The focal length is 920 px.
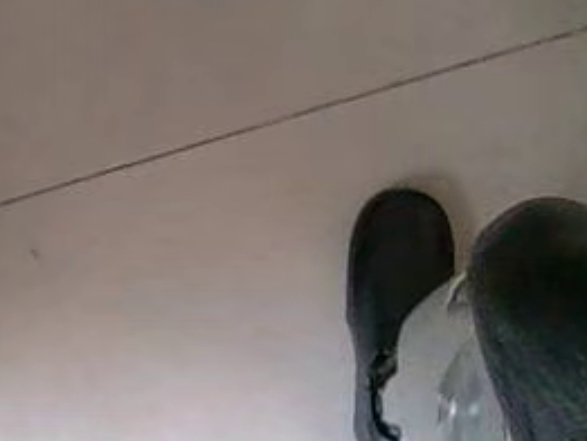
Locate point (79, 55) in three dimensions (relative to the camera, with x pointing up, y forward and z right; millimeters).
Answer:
(113, 614, -146)

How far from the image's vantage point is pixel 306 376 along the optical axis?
654 mm

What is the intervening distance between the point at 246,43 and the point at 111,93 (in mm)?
97

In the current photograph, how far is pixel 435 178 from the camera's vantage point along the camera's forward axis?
641mm

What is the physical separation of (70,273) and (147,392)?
0.102 meters

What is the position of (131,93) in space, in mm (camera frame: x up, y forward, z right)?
(87, 620, -111)

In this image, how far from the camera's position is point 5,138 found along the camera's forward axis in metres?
0.620

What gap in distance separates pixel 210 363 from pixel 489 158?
0.234m

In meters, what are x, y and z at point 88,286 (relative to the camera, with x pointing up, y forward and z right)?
(-0.047, 0.638, -0.145)

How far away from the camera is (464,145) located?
639 millimetres

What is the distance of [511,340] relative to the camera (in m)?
0.097

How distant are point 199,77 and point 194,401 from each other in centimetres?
22.8

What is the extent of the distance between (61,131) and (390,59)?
8.91 inches

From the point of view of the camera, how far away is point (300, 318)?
648mm

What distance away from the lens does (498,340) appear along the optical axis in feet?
0.334

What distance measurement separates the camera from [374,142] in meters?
0.635

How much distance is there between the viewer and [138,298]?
2.102 ft

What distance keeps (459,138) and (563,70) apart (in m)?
0.078
